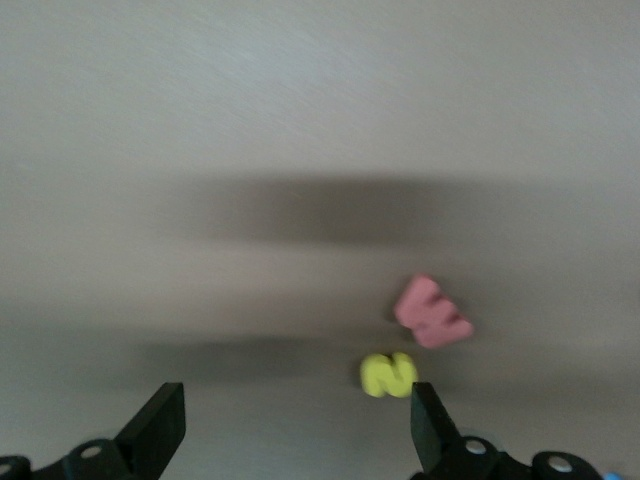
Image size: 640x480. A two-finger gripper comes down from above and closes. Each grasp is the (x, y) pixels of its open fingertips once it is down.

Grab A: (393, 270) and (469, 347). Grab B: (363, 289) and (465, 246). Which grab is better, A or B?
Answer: A

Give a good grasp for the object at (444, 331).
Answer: [[393, 271], [467, 348]]

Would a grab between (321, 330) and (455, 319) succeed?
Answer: No

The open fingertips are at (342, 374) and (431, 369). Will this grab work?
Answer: Yes

